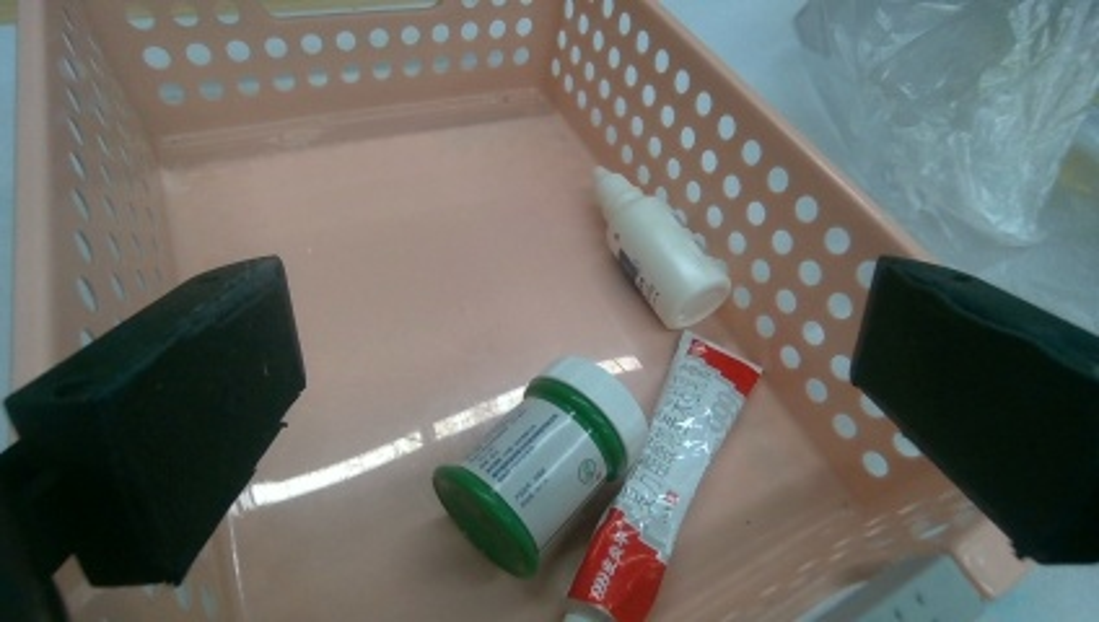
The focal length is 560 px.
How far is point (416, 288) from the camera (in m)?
0.225
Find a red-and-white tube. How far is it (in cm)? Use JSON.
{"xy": [662, 478], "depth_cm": 17.8}
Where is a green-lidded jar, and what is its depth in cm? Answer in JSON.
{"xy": [545, 460], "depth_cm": 15.5}
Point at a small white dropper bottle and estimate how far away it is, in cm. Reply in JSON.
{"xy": [662, 252], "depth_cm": 22.1}
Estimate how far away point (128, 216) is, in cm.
17.6
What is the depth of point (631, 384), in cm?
21.5
